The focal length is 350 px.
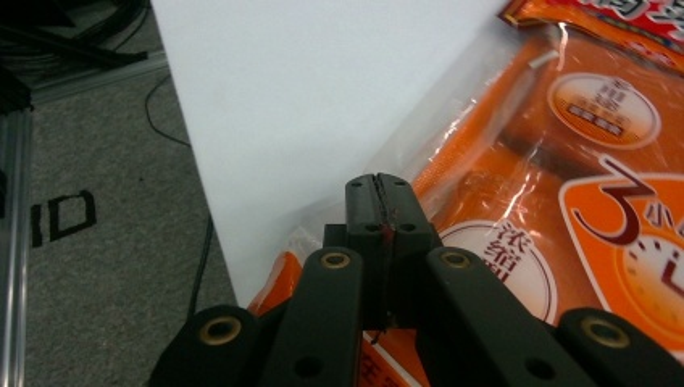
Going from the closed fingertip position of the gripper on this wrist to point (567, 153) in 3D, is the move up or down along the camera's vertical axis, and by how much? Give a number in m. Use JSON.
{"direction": "up", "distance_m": 0.020}

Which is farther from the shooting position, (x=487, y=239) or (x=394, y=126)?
(x=394, y=126)

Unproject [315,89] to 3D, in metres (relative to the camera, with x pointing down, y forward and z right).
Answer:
(-0.046, 0.153, -0.012)

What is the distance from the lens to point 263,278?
119mm

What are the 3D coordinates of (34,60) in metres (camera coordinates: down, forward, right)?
(-0.371, 0.964, -0.852)

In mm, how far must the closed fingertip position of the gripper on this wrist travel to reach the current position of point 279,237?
34

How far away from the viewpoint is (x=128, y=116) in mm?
1009

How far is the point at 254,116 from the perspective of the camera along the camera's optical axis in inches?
5.79

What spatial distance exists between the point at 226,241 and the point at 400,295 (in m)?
0.071

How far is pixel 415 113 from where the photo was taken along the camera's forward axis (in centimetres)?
14.5

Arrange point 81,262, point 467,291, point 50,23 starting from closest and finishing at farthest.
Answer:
point 467,291 → point 81,262 → point 50,23

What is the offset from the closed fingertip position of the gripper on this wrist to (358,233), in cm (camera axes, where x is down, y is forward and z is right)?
(0.1, -3.6, -0.6)

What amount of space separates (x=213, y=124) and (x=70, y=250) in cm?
93.8

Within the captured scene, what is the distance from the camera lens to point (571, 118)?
0.116 metres

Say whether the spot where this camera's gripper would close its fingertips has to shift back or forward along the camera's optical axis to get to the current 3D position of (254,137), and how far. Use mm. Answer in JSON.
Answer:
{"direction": "forward", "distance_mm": 29}

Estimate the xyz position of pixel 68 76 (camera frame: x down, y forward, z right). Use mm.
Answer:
(-358, 1056, -833)

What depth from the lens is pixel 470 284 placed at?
0.065 m

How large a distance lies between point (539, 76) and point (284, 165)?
9.9 cm

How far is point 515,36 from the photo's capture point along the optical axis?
0.163 metres

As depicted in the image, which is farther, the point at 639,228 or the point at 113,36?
the point at 113,36

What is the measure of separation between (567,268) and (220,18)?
7.22 inches

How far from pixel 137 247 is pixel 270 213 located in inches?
33.74

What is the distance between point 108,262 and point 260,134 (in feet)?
2.884

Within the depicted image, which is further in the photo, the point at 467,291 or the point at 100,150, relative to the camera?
the point at 100,150

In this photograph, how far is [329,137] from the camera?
0.462ft

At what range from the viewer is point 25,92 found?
0.999 m

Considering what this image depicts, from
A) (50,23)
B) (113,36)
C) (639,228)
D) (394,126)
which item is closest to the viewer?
(639,228)
